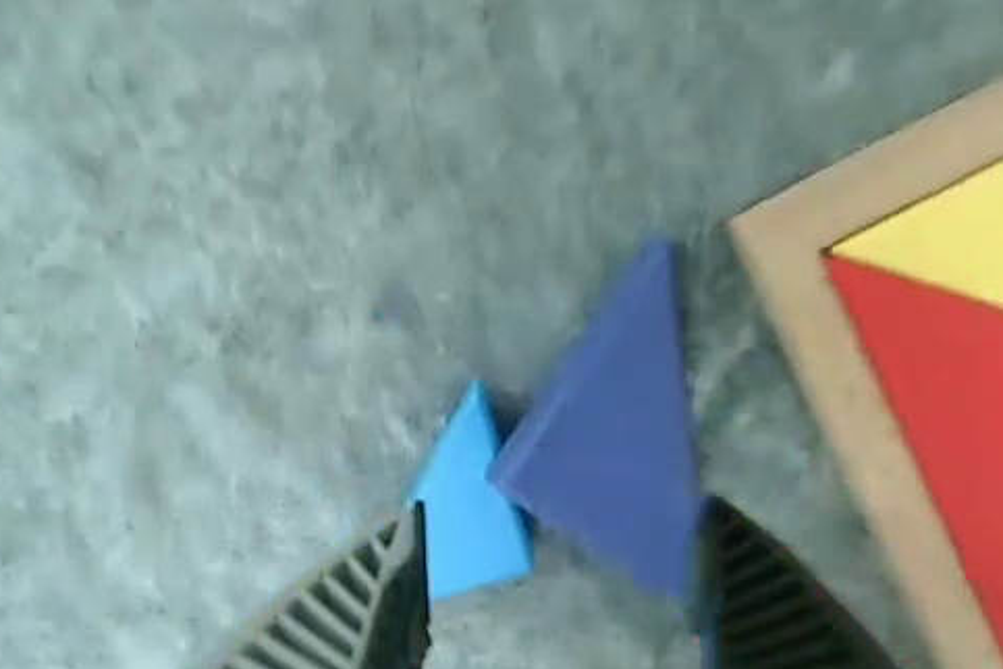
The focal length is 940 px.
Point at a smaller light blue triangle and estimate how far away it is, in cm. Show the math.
Location: (474, 507)
Endpoints: (454, 412), (486, 583)
Apparent size = sqrt((486 - 454)^2 + (583 - 412)^2) = 174 px
Actual size: about 2.9 cm
Depth = focal length * actual size / apparent size = 940 * 2.9 / 174 = 15.7 cm
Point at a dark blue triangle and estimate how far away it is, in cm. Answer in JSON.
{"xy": [607, 437], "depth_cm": 14.7}
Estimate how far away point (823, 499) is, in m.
0.17
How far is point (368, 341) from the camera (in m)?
0.16
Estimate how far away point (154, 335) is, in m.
0.16
